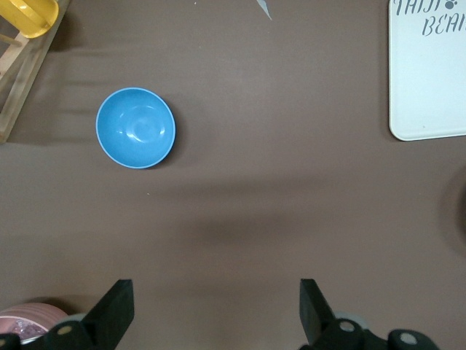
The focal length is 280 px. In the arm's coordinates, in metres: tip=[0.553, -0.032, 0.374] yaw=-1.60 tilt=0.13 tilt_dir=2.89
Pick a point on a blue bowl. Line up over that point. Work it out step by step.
Blue bowl: at (135, 123)
Going straight down, the gripper lands at: (235, 168)
Offset right in the image ≈ -0.180 m
Offset up in the image ≈ 0.090 m
Image right, in the arm's axes = (cos(yaw), sin(yaw)) = (cos(-1.60), sin(-1.60)) = (-0.029, -1.000)
Image up, in the arm's axes = (-sin(yaw), cos(yaw)) = (1.000, -0.029)
Move = offset right × image right + offset up × image up = -0.180 × (-0.029, -1.000) + 0.090 × (1.000, -0.029) = (0.095, 0.177) m
New position = tip + move = (0.553, -0.032) + (0.095, 0.177) = (0.648, 0.145) m
Length of the move = √(0.095² + 0.177²) = 0.201 m
Lined up to begin with (within 0.02 m)? 0.201 ≥ 0.02, so no
